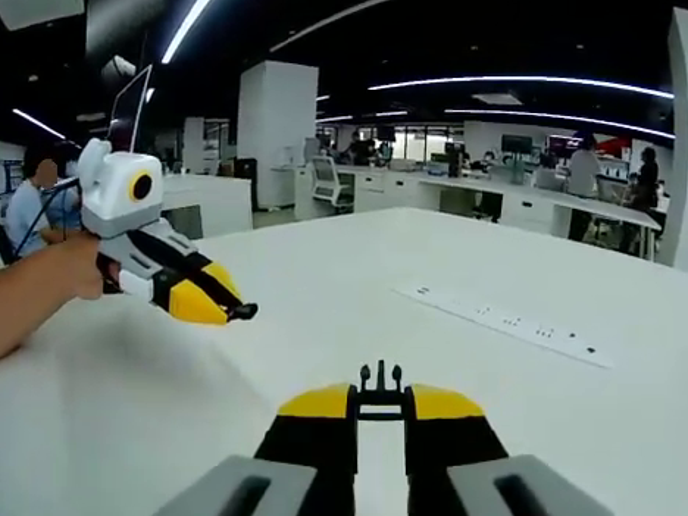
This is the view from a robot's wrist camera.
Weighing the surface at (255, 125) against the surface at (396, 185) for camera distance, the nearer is the surface at (396, 185).
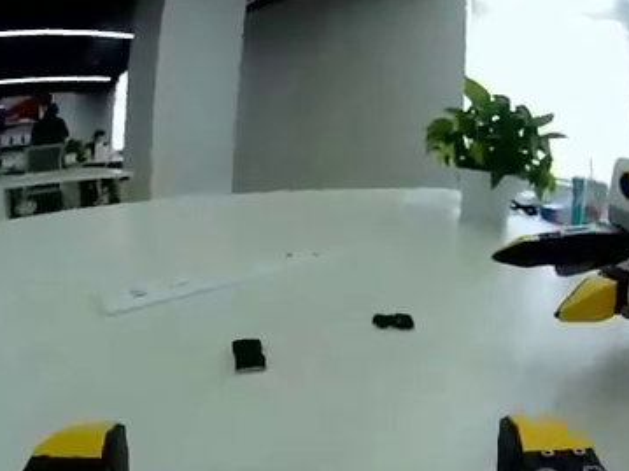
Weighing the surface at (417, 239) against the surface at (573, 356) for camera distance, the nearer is the surface at (573, 356).
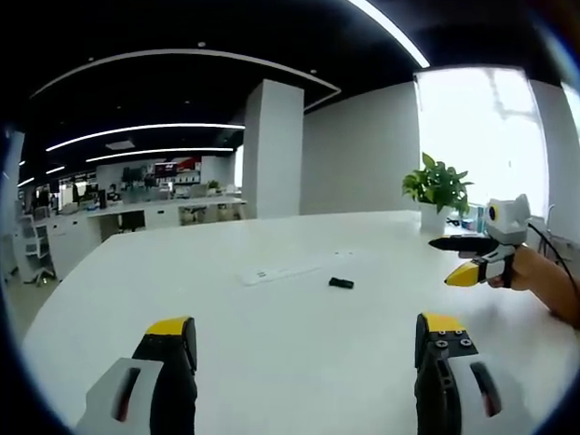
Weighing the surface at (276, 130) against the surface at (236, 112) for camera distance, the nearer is the surface at (276, 130).
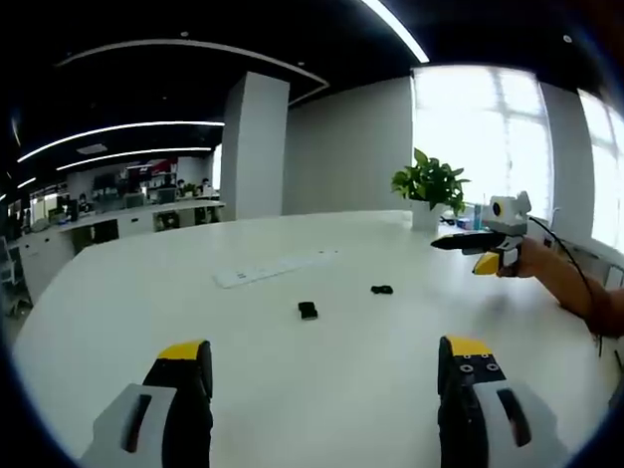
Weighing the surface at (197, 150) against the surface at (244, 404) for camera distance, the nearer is the surface at (244, 404).
